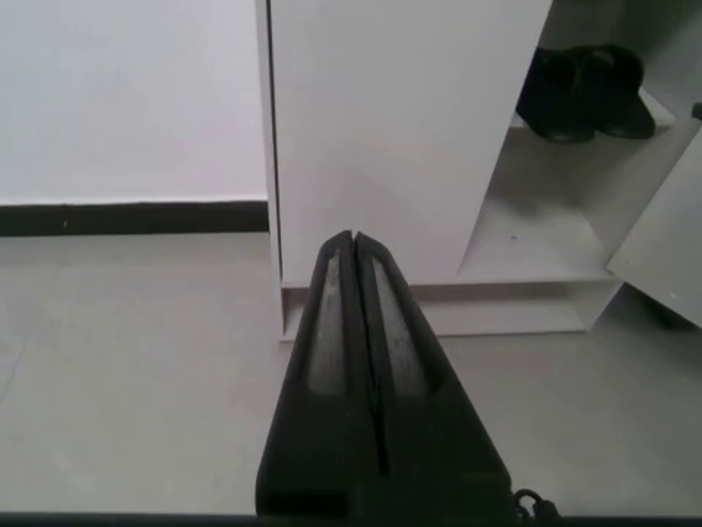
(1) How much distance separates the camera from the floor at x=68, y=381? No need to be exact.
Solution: 55cm.
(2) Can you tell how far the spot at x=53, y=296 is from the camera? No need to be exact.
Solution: 63cm.
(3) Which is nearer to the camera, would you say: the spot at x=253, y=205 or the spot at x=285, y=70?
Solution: The spot at x=285, y=70.
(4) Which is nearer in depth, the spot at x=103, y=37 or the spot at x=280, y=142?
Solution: The spot at x=280, y=142.
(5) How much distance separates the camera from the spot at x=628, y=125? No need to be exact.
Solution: 47cm.
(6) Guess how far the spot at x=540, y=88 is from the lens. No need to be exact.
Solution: 50cm.
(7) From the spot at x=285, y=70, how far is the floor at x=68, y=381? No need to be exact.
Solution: 46cm.
